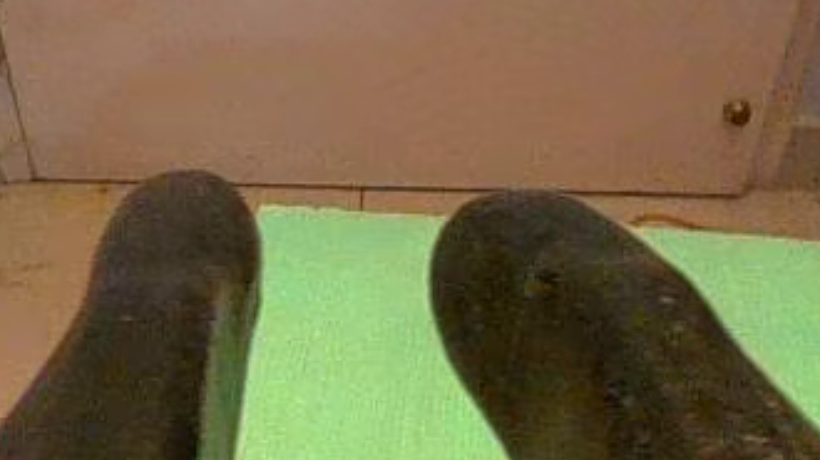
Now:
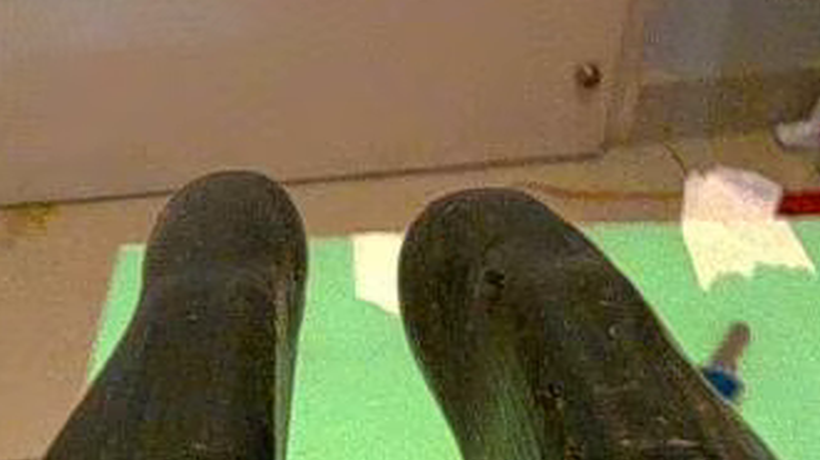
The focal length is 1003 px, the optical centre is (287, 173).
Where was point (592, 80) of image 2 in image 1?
[741, 118]
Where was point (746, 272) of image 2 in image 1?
out of view
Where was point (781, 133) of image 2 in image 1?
out of view
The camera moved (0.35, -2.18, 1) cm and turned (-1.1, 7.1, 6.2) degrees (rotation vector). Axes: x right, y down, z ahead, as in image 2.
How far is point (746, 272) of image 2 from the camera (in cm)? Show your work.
In image 1: out of view, so can't triangulate
Depth ~ 37.9 cm
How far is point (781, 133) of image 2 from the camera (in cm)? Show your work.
In image 1: out of view, so can't triangulate
Depth ~ 113.9 cm
